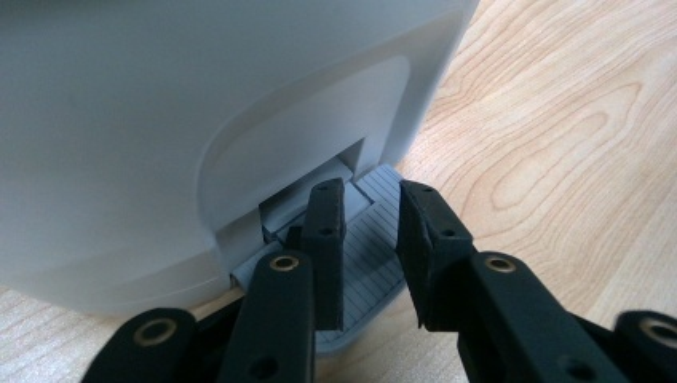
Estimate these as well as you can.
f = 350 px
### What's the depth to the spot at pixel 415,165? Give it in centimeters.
Close to 14.9 cm.

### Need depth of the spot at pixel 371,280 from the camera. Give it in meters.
It's about 0.094 m away.

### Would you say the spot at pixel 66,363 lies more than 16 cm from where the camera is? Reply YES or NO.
NO

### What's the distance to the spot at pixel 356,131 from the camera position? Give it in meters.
The depth is 0.088 m.

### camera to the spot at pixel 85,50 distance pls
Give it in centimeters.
That's 3.7 cm.

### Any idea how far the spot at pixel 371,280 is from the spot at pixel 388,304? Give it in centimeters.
Straight line: 0.8 cm.

